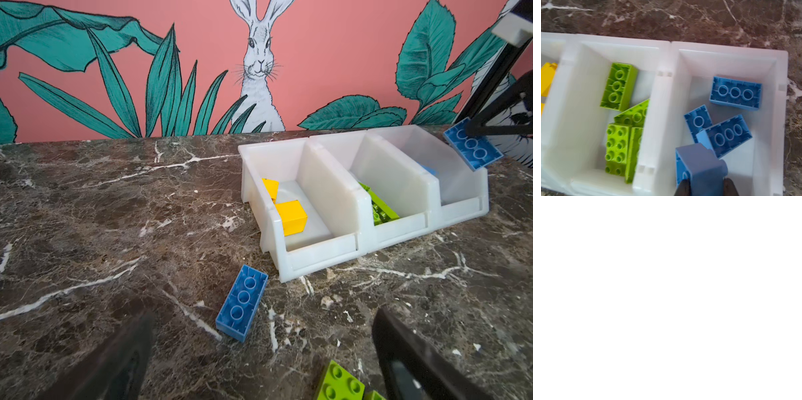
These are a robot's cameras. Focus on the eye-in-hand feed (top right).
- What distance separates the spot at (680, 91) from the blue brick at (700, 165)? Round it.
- Straight line: 11 centimeters.
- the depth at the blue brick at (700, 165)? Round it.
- Close to 9 centimeters.
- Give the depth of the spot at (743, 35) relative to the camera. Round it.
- Around 23 centimeters.
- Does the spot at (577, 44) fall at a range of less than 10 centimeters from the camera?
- no
